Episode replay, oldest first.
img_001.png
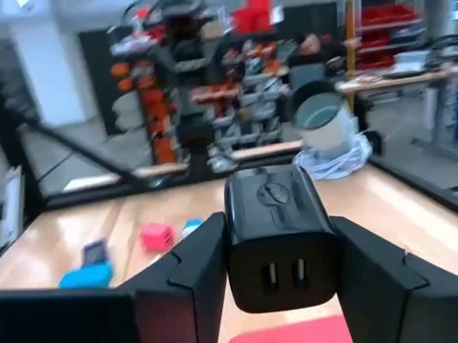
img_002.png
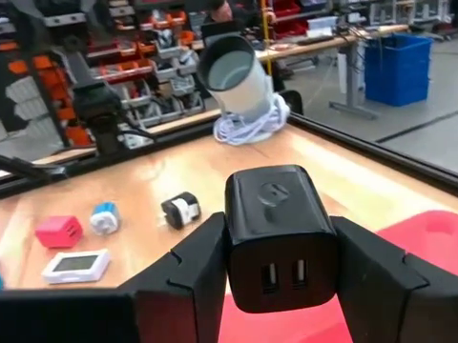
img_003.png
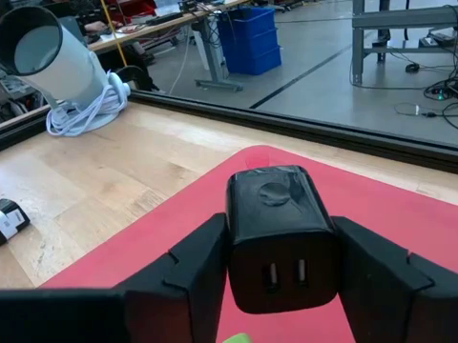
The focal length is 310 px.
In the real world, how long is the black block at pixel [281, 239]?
~4.8 cm.
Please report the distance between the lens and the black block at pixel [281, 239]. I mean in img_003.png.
~8.4 cm.
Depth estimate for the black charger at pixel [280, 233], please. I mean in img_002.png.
~8.4 cm.
